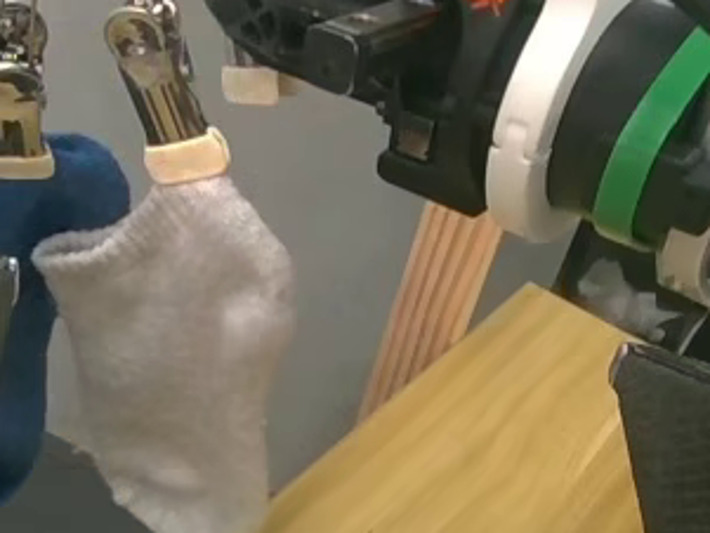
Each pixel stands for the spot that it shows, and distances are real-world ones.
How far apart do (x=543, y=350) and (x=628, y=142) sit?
38.3 centimetres

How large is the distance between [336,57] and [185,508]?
0.633 ft

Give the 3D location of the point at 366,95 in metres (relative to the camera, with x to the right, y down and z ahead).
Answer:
(0.002, -0.035, 0.190)

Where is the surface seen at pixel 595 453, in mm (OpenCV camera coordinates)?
(119, 94, 474)

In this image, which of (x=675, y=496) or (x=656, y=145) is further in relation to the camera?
(x=656, y=145)

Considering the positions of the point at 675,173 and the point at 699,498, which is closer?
the point at 699,498

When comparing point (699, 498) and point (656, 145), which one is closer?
point (699, 498)

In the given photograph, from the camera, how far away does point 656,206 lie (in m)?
0.167

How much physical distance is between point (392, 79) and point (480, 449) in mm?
309

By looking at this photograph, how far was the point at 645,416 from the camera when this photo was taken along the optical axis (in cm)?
10.3

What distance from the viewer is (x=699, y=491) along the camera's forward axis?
90 mm

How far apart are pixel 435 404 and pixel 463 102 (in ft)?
1.047

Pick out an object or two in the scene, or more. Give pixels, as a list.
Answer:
- light grey sock (178, 338)

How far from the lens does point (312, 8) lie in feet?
0.653

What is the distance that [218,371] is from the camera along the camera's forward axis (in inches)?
10.71

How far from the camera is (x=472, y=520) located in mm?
424

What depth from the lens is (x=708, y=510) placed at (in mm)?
89

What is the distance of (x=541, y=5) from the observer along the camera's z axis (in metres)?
0.177
